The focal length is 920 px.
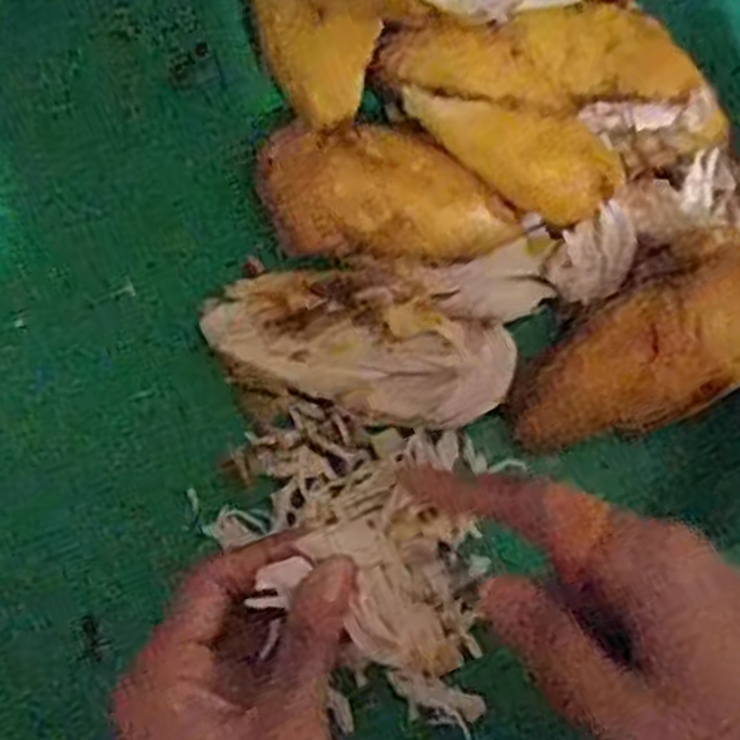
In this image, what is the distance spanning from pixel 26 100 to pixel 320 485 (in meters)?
0.26

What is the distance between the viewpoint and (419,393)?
1.307 feet

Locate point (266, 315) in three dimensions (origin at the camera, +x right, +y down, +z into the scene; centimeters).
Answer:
(-4.7, -2.5, 42.1)

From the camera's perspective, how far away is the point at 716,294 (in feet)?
1.27

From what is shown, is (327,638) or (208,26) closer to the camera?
(327,638)

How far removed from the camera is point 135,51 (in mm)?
499

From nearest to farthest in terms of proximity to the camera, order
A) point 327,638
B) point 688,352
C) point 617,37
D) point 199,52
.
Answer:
point 327,638 < point 688,352 < point 617,37 < point 199,52

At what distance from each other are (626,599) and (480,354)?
0.514ft

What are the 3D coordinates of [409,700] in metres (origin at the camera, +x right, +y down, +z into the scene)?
(0.017, 0.139, 0.382)

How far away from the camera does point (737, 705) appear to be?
0.25 meters

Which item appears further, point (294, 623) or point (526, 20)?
point (526, 20)

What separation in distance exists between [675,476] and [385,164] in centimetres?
18.9

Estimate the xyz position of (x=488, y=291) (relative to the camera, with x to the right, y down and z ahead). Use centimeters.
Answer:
(5.5, -3.6, 43.2)

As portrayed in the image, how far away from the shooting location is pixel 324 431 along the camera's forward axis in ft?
1.35

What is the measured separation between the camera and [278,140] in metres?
0.44

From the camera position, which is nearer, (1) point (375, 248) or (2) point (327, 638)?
(2) point (327, 638)

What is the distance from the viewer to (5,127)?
0.48 metres

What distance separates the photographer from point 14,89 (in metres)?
0.49

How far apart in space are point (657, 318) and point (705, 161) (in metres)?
0.10

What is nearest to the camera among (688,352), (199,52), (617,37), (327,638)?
(327,638)

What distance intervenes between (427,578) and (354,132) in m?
0.21

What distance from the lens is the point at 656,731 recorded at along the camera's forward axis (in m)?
0.25

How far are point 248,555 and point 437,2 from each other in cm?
26.1
